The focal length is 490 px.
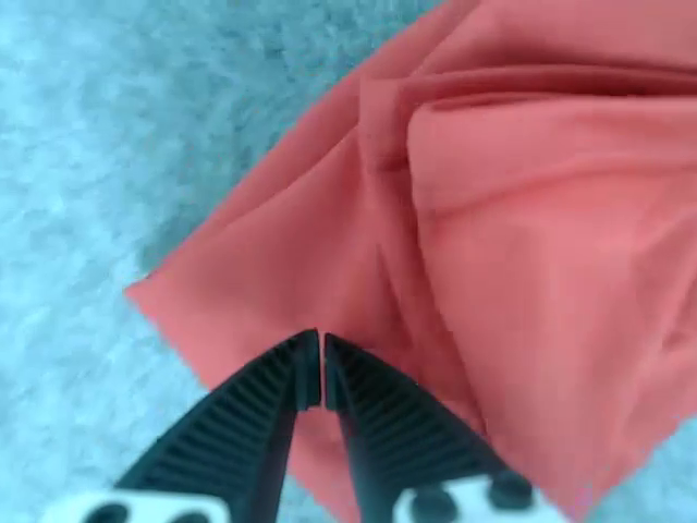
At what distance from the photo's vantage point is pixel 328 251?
133mm

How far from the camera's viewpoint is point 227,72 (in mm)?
134

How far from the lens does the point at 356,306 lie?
0.136m

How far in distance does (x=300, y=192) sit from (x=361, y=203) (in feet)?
0.053

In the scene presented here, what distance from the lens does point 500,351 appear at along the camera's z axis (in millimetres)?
131

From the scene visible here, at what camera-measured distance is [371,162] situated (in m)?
0.125

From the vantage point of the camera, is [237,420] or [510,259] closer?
[237,420]

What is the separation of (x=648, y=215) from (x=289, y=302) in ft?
0.309

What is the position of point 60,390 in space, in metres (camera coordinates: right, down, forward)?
(-0.094, 0.042, 0.162)

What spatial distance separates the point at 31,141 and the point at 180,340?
0.072 meters

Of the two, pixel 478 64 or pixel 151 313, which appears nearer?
pixel 478 64

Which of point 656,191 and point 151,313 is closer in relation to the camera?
point 656,191

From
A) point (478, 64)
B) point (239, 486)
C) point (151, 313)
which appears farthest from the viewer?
point (151, 313)

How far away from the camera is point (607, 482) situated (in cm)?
14.2

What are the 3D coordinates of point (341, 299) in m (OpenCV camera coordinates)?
(-0.001, 0.010, 0.136)

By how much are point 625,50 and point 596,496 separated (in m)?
0.122

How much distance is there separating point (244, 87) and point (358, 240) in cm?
5.2

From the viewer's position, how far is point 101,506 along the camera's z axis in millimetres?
72

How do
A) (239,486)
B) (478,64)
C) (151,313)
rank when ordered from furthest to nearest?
(151,313)
(478,64)
(239,486)

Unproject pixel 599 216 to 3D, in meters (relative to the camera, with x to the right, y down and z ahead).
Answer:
(0.062, -0.011, 0.121)

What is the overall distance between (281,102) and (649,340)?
11.6 cm

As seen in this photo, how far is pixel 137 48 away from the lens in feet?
0.442

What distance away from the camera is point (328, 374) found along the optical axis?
0.121 m
